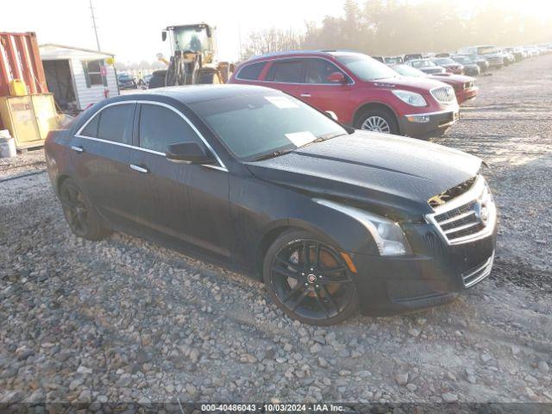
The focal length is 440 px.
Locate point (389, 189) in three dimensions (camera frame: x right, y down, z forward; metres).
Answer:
(0.72, -0.11, 2.78)

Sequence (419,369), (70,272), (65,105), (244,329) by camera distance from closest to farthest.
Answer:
(419,369), (244,329), (70,272), (65,105)

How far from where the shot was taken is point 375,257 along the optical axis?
270 cm

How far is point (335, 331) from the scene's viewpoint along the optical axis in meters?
3.04

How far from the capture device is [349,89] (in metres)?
8.21

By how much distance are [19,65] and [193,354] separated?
1196 centimetres

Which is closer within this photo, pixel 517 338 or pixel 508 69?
pixel 517 338

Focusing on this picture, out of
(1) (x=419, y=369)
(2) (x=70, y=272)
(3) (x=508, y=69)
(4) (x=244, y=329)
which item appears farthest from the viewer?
(3) (x=508, y=69)

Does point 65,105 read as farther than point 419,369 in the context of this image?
Yes

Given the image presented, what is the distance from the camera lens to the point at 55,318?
340 centimetres

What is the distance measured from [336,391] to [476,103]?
15.6m

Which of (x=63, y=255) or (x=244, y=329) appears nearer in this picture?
(x=244, y=329)

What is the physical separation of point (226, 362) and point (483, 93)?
19.6 m

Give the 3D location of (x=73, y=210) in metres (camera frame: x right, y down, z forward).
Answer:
(-2.29, 0.03, 4.92)

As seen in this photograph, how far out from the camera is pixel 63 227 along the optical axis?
5379 millimetres

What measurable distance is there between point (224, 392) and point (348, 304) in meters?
0.97

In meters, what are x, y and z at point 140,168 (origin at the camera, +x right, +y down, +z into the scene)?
(-1.20, -0.34, 3.85)

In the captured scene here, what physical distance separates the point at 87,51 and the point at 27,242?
19.1m

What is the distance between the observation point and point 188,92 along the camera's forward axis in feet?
13.2

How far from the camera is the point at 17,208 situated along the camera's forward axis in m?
6.23

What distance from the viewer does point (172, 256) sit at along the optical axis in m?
4.39

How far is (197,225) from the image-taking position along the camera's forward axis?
354cm

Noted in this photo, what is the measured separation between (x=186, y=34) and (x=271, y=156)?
1676cm
